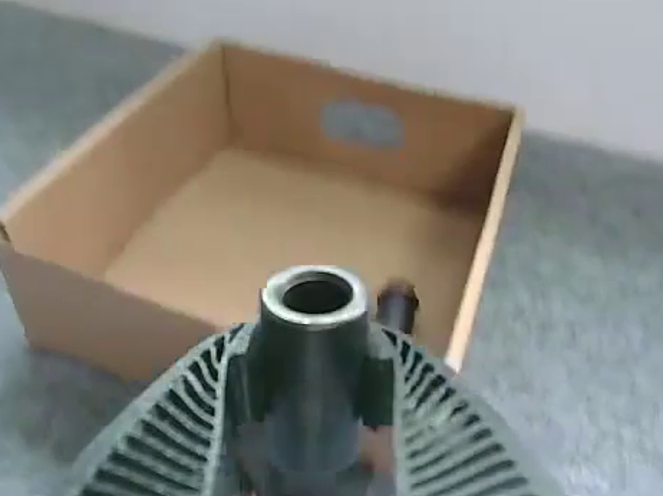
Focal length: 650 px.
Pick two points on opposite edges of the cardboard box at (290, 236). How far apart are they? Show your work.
Physical span ≈ 18.7 cm
Edge pixels: (37, 176), (482, 282)
Span in pixels = √((482 - 37)² + (282 - 176)²) = 457 px
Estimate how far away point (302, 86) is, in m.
0.384
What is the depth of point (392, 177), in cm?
40.2
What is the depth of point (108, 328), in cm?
26.4
